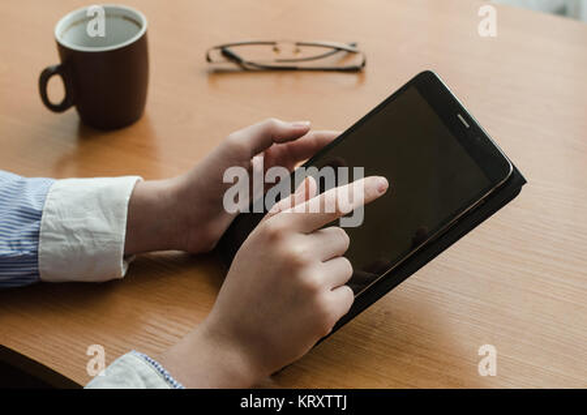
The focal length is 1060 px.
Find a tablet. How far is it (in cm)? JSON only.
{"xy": [414, 171], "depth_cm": 68.4}
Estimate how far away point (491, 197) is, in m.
0.650
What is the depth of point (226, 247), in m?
0.730
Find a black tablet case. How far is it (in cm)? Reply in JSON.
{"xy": [412, 260], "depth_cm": 66.3}
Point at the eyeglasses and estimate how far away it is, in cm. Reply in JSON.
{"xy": [288, 56], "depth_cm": 90.0}
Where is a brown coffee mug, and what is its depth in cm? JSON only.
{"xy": [102, 65], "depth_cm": 80.5}
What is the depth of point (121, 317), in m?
0.690
